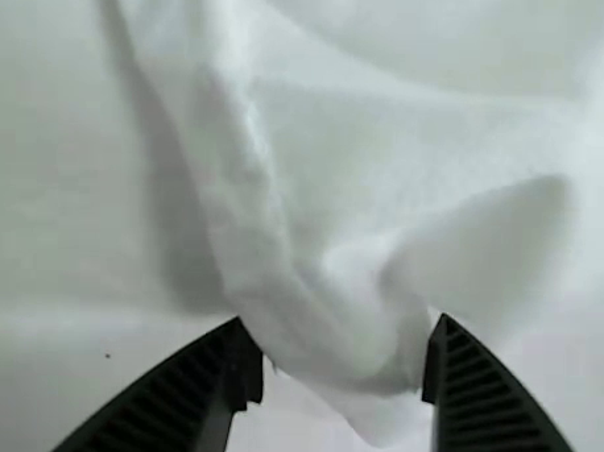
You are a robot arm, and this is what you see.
| pixel 323,409 depth | 6.0 inches |
| pixel 406,363 farther than pixel 198,84 by | 1.3 inches |
| sensor-to-pixel 534,373 distance | 6.1 inches |
| pixel 45,409 distance to camera | 5.4 inches |
| pixel 160,222 depth (from camera) | 4.6 inches |
